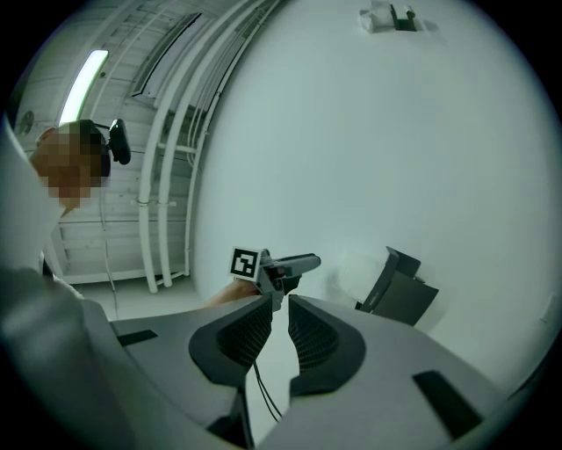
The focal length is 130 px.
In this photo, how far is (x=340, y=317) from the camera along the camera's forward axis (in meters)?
0.064

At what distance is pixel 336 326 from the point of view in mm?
56

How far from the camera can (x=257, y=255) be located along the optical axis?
26.3 cm

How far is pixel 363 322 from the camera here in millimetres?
56

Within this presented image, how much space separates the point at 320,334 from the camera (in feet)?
0.211

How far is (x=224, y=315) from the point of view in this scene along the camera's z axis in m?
0.063
